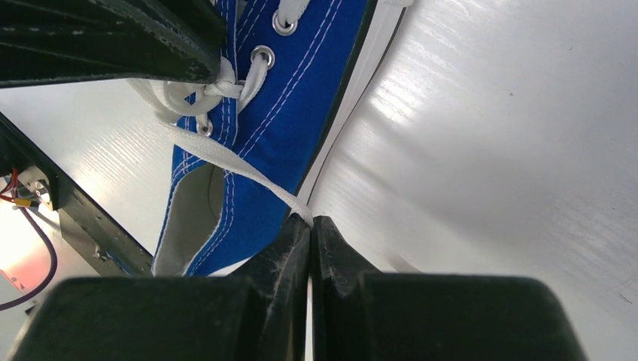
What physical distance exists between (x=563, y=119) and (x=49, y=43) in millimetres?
180

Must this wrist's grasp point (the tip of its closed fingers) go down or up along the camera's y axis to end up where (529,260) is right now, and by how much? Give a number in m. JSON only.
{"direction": "down", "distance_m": 0.021}

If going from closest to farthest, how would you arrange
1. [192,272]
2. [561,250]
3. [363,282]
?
[363,282], [561,250], [192,272]

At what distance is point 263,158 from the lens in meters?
0.15

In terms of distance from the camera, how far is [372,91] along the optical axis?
0.526 feet

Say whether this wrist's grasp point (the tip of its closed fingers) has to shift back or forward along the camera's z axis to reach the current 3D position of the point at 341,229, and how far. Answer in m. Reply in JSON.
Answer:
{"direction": "forward", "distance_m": 0.055}

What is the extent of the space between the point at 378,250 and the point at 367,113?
3.27 inches

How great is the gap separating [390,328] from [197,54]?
0.336 feet

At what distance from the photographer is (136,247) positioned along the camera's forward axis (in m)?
0.36

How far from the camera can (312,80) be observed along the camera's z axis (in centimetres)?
13.4

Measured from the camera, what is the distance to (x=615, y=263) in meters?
0.14

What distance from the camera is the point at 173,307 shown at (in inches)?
1.25

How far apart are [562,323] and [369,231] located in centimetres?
16.5

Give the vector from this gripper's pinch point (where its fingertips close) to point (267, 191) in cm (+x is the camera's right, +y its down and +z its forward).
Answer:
(-2.2, -1.2, 1.4)

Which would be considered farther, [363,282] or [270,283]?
[270,283]

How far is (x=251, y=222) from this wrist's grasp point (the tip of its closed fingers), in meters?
0.04

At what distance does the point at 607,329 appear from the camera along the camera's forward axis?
0.15 meters

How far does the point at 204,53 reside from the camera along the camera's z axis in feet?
0.35

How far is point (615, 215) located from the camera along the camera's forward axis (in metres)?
0.13

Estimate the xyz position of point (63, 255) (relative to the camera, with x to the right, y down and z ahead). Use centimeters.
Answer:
(-38.9, 11.7, 49.3)

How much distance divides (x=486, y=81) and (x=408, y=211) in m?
0.07

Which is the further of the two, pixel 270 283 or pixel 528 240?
pixel 528 240

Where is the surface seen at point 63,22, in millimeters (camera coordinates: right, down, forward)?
(-69, -42, 87)

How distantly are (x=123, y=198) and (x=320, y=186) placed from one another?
9.60 inches

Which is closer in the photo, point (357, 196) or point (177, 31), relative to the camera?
point (177, 31)

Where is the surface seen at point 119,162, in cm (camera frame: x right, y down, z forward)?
(-19.0, -1.6, 31.0)

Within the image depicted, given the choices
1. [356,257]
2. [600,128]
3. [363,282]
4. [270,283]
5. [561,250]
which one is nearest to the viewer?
[363,282]
